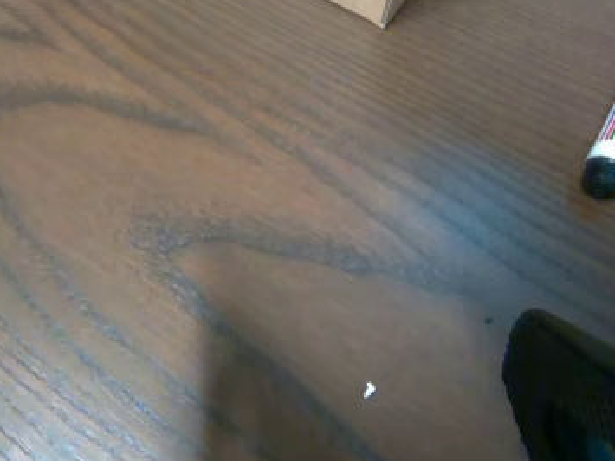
(1) How far must I push the gripper forward so the fingertips line up with the marker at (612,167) (cm)? Return JSON.
Solution: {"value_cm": 10.1}
(2) Before grasping the marker, does the gripper need to go left? Return JSON.
Solution: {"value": false}
